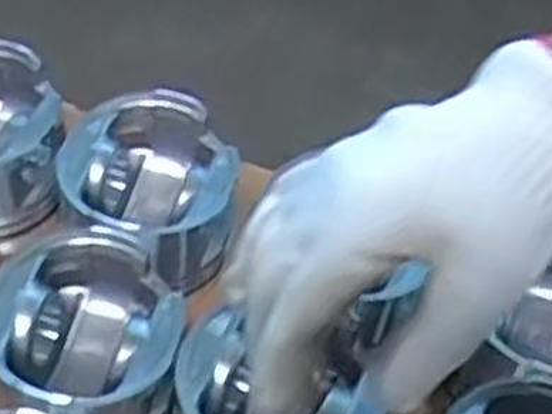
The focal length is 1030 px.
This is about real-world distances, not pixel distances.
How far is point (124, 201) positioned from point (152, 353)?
0.147 metres

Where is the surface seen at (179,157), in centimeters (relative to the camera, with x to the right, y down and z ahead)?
(-6.5, -3.3, 69.0)

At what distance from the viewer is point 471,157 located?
1.158ft

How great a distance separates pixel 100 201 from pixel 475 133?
34.8 centimetres

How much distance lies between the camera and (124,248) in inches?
23.23

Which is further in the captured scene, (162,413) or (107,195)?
(107,195)

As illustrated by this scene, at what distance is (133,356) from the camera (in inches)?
21.72

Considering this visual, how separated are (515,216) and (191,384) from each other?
0.812 ft

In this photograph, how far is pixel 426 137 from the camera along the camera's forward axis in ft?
1.185

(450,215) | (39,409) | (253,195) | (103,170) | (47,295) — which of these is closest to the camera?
(450,215)

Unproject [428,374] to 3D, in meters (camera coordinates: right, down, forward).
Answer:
(0.052, 0.057, 0.365)

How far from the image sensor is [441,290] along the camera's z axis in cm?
35.2

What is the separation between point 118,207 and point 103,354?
104mm

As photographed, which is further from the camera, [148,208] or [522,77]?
[148,208]

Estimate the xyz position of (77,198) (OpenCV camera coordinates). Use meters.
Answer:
(-0.119, -0.005, 0.608)

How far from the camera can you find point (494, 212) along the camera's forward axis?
13.70 inches

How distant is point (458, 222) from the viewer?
0.346 meters

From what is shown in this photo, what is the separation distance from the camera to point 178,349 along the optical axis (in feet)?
1.843

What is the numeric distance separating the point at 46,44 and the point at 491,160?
2.593 meters

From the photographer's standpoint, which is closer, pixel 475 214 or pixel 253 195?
pixel 475 214

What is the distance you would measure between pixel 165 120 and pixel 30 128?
0.298 ft

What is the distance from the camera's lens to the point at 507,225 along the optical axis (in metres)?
0.347

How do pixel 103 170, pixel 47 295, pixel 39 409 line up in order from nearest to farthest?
pixel 39 409 → pixel 47 295 → pixel 103 170
